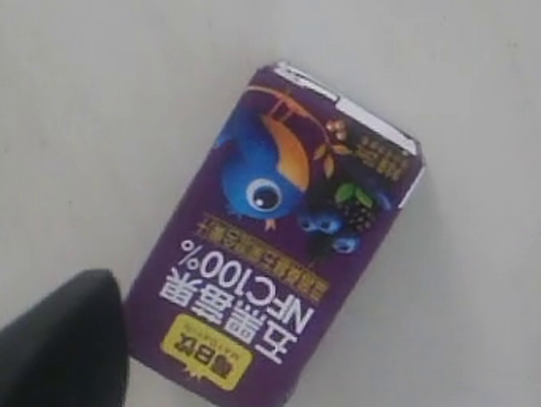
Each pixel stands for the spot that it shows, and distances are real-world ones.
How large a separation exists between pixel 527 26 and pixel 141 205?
0.121 meters

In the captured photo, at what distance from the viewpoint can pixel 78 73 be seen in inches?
9.05

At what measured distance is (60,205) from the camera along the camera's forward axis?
0.781 feet

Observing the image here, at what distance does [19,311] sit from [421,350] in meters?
0.121

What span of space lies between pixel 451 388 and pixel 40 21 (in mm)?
159

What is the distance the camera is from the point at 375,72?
0.214 metres

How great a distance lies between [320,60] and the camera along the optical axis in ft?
0.710

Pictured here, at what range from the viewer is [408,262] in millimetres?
222

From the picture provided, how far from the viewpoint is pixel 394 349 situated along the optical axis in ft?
0.747

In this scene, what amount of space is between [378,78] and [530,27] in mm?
43

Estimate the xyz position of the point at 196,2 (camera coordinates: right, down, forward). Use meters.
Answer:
(-0.020, -0.056, 0.220)

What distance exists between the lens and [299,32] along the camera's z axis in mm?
216

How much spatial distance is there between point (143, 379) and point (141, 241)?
42 millimetres

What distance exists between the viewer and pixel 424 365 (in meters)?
0.227

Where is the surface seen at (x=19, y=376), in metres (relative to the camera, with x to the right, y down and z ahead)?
(-0.030, 0.021, 0.098)

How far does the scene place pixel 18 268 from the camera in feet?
0.799

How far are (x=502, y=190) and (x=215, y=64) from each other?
89 mm

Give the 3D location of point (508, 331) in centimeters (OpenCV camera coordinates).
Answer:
(6.9, 3.7, 22.1)
